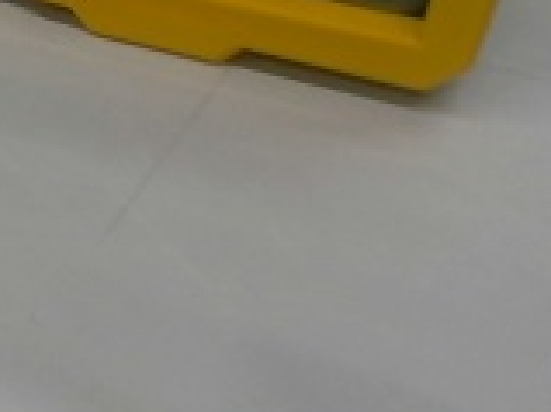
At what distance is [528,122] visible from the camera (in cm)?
25.3

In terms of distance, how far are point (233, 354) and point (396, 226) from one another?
0.063 metres

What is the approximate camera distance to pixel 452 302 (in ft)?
0.624

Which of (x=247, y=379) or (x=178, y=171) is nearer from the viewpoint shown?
(x=247, y=379)

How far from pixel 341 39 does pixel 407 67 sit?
0.021 meters

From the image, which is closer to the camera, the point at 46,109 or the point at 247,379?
the point at 247,379

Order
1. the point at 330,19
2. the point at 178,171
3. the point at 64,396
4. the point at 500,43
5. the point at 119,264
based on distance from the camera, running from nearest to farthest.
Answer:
the point at 64,396 → the point at 119,264 → the point at 178,171 → the point at 330,19 → the point at 500,43

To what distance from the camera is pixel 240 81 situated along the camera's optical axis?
0.253 meters

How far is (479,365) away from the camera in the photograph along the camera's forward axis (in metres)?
0.177

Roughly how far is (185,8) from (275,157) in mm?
63

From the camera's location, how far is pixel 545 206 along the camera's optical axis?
0.731 ft

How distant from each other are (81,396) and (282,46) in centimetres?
13.6

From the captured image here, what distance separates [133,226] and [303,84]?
88mm

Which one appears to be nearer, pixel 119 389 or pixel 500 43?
pixel 119 389

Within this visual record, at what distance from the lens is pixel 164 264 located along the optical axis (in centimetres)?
18.6

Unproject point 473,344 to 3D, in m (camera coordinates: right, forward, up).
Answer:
(0.043, 0.181, -0.031)

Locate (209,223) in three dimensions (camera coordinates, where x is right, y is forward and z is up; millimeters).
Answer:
(-18, 200, -5)

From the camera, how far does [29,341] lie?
16.2 centimetres

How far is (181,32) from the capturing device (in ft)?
0.829

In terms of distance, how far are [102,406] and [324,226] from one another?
0.079 meters

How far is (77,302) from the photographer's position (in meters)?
0.173

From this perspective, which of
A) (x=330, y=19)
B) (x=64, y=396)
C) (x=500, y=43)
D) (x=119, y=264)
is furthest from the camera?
(x=500, y=43)

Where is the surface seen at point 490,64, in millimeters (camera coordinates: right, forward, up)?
(72, 279, 49)
